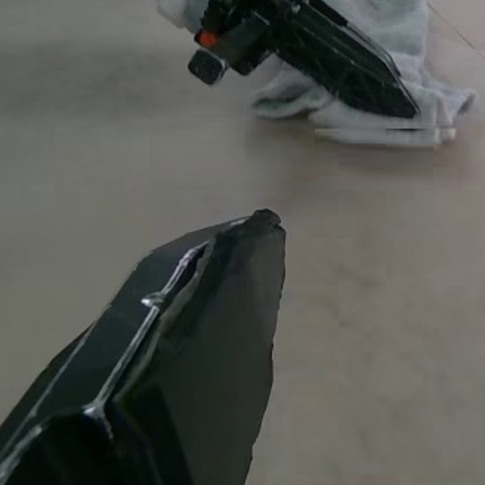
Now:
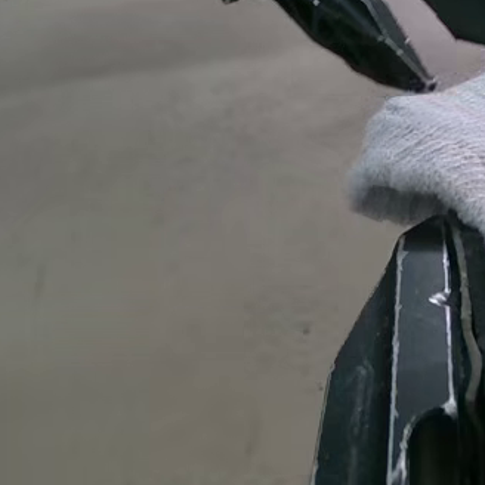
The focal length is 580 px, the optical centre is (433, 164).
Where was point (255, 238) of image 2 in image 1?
[162, 158]
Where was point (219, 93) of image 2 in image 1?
[98, 64]
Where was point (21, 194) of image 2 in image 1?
out of view
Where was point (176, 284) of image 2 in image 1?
[105, 191]
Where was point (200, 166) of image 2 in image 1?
[99, 114]
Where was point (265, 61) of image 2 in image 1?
[133, 40]
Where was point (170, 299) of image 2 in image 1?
[104, 200]
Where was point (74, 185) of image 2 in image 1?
out of view
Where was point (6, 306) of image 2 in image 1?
out of view
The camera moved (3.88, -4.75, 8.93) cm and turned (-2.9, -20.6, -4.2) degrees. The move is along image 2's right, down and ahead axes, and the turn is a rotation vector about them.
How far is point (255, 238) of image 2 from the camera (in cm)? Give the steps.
Same point in image 1: (162, 158)
Lens distortion: small
Without the rotation = (162, 158) rotated by (2.9, 20.6, 4.2) degrees = (390, 119)
Shift in x = 390 − 255 = 135 px
Pixels from centre = 390 − 433 = -43 px
Depth = (focal length × move right − pixels from centre × move ahead) ÷ shift = (580 × 3.88 − (-43) × 8.93) ÷ 135 = (2250.4 − (-383.99)) ÷ 135 = 2634.39 ÷ 135 = 19.5 cm
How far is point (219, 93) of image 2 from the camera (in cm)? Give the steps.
Same point in image 1: (98, 64)
Lens distortion: small
Without the rotation = (98, 64) rotated by (2.9, 20.6, 4.2) degrees = (343, 33)
Shift in x = 343 − 219 = 124 px
Pixels from centre = 343 − 433 = -90 px
Depth = (focal length × move right − pixels from centre × move ahead) ÷ shift = (580 × 3.88 − (-90) × 8.93) ÷ 124 = (2250.4 − (-803.7)) ÷ 124 = 3054.1 ÷ 124 = 24.6 cm
